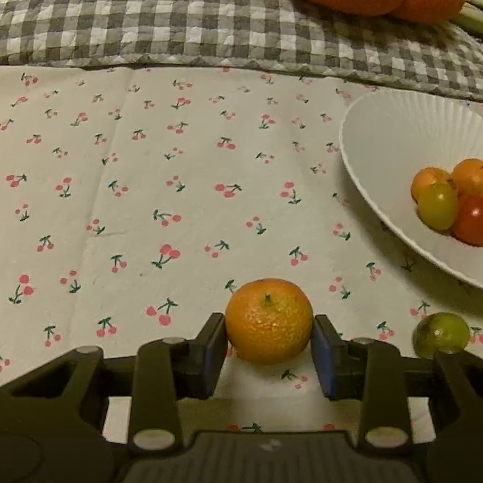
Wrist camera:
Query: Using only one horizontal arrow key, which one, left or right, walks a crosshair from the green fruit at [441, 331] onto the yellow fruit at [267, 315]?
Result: Left.
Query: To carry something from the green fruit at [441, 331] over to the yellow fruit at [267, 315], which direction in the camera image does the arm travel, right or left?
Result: Left.
